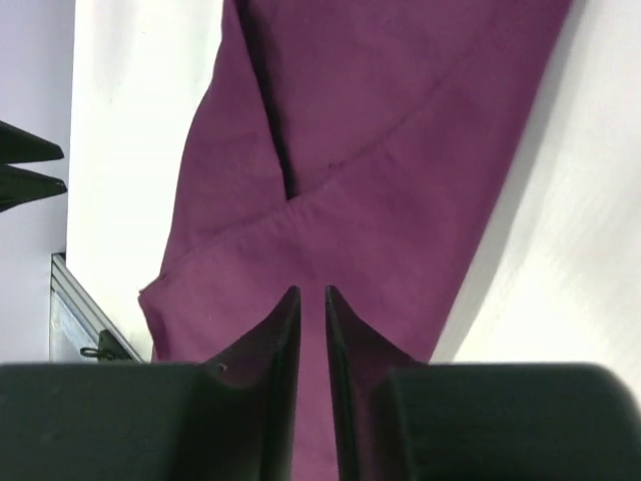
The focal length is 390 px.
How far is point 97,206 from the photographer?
55.9cm

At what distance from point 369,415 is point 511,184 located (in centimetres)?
20.3

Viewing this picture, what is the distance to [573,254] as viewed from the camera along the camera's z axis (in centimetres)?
20.4

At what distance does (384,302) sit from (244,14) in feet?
0.857

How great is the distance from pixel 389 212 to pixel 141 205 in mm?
352

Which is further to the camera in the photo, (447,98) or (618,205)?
(447,98)

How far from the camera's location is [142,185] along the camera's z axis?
0.471m

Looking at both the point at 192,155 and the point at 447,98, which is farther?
the point at 192,155

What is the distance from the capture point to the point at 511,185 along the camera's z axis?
0.218 m

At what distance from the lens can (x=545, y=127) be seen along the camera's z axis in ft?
0.668

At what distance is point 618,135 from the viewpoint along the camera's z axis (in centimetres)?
18.6

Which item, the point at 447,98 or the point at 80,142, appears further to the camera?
the point at 80,142

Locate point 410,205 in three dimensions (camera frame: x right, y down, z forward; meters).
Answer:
(0.058, -0.020, 0.240)

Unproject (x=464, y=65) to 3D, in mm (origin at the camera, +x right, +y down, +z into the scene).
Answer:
(84, -98, 218)

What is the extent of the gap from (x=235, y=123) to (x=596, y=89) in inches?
9.70

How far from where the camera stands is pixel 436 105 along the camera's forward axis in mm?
230

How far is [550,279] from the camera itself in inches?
8.35

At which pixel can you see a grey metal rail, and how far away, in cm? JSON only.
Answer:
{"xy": [85, 321], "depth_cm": 64.9}
